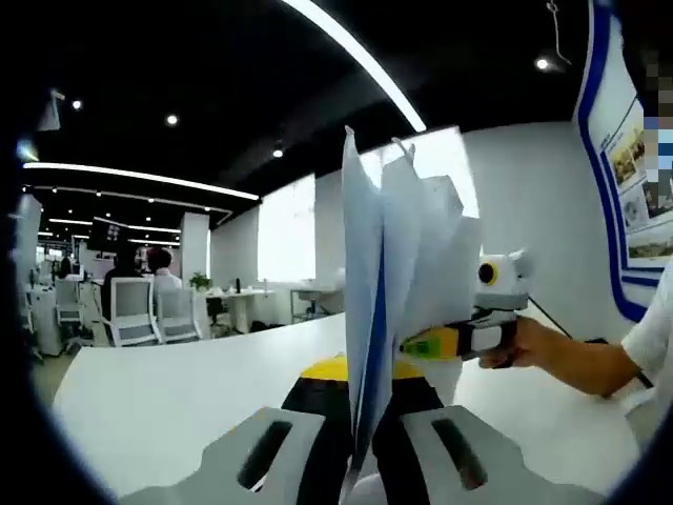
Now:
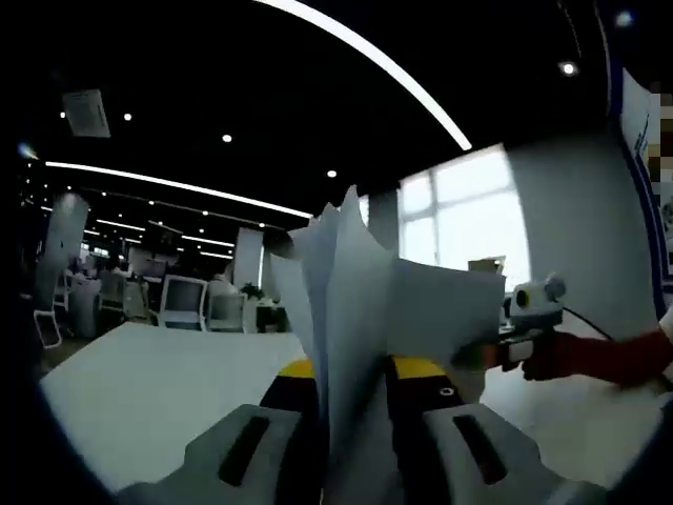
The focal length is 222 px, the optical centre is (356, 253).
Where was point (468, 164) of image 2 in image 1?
[422, 145]
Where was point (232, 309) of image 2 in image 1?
[182, 305]
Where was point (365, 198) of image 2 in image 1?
[312, 177]
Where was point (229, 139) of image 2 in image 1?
[175, 120]
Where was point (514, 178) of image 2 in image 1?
[468, 161]
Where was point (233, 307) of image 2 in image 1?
[183, 302]
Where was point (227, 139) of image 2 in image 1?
[173, 120]
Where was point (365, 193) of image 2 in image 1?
[313, 171]
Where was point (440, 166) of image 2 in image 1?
[391, 146]
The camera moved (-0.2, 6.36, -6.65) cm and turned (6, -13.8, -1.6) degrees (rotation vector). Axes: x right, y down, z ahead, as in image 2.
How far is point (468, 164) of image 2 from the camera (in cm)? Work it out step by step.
In image 1: (422, 145)
Lens distortion: too large to triangulate
Depth by eye ≈ 251.1 cm
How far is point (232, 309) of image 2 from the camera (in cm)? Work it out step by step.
In image 1: (182, 305)
Lens distortion: too large to triangulate
Depth by eye ≈ 202.1 cm
